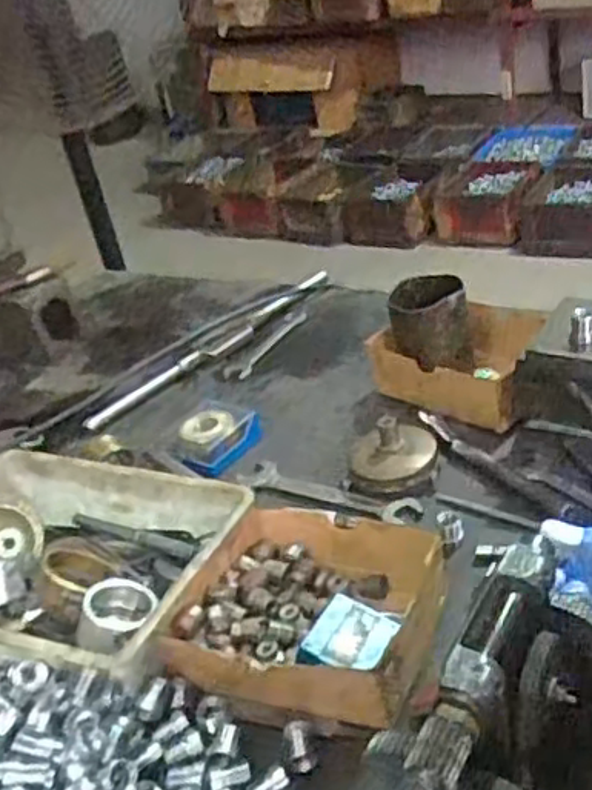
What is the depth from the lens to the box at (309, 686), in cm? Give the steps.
Opposite edges: (157, 638), (438, 636)
True span across the line of sight ~ 19.4 cm
Span in pixels = sqrt((438 - 157)**2 + (638 - 636)**2) = 281 px
Focal length ~ 870 px
Depth = focal length * true span / span in pixels = 870 * 19.4 / 281 = 60.1 cm
